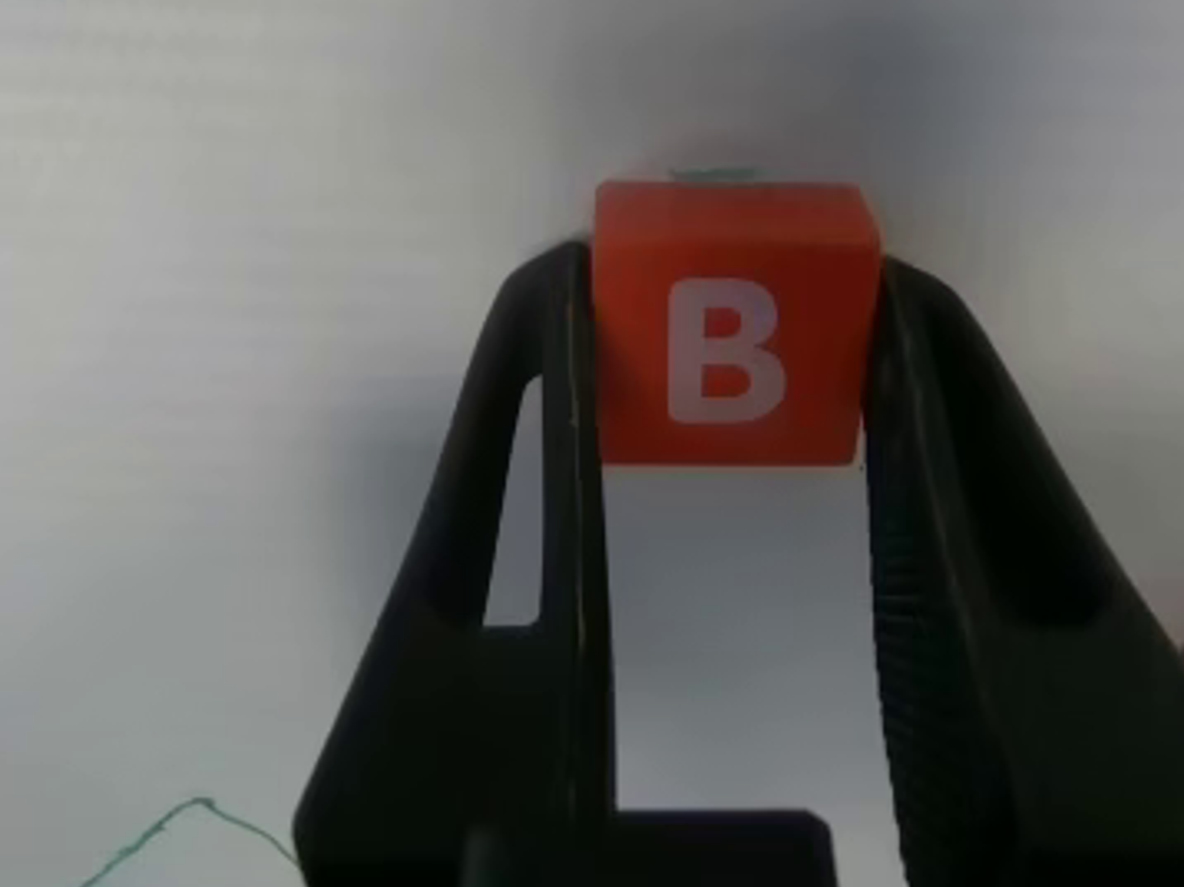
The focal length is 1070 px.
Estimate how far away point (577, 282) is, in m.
0.116
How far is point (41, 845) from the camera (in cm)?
17.4
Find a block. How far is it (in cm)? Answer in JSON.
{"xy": [732, 266], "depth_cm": 11.0}
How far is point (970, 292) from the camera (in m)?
0.131
